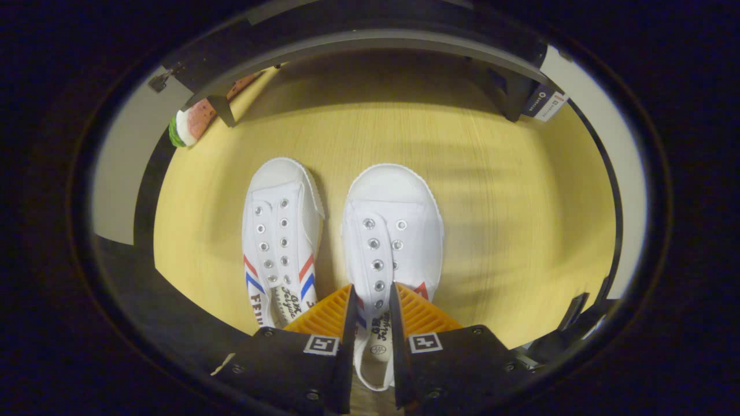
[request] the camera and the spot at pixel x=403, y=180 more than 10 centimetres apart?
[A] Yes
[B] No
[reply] [A] Yes
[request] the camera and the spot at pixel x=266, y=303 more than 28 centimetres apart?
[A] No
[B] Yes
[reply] [A] No
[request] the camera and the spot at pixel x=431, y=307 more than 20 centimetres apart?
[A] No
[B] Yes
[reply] [A] No
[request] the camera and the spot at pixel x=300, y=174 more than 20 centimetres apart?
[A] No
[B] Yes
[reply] [A] No
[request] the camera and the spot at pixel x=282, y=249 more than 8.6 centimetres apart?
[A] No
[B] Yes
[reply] [B] Yes
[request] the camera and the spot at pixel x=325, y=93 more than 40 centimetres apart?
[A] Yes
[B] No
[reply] [B] No
